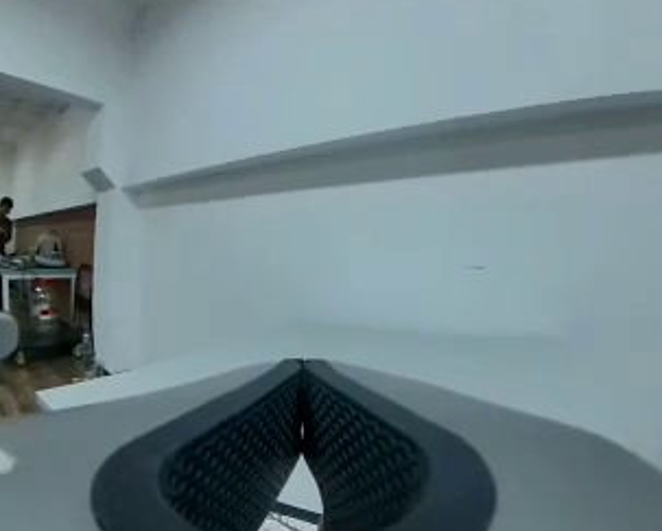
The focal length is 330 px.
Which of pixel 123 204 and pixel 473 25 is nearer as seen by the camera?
pixel 473 25

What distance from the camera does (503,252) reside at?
991mm

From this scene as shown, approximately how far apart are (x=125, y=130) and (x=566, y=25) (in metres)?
2.527

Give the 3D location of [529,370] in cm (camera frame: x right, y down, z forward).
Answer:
(46.2, 25.7, 71.7)

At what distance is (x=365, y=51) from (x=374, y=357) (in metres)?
1.032

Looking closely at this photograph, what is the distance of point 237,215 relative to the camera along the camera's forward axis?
1.562 meters

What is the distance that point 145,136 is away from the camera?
1.808 m

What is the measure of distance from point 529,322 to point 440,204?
47.7cm

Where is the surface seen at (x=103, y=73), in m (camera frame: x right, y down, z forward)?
(-1.636, -1.320, 1.784)

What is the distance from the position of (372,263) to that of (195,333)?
3.774ft

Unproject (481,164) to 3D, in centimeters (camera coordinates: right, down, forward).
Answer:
(49.9, -31.5, 99.6)

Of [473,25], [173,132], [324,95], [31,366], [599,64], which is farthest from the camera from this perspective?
[31,366]

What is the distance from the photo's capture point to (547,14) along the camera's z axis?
28.52 inches

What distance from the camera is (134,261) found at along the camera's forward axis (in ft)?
6.962

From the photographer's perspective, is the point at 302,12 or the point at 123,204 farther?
the point at 123,204

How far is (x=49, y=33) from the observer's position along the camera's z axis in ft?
4.520

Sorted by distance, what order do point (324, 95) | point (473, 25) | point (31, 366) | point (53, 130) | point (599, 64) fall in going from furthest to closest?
point (53, 130), point (31, 366), point (324, 95), point (473, 25), point (599, 64)

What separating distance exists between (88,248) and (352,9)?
2.992 meters

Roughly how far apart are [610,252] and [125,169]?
257.7 centimetres

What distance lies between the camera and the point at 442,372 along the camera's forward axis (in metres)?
0.757

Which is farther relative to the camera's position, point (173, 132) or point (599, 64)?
point (173, 132)

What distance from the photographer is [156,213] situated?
1.946 m

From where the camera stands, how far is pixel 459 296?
1072 millimetres
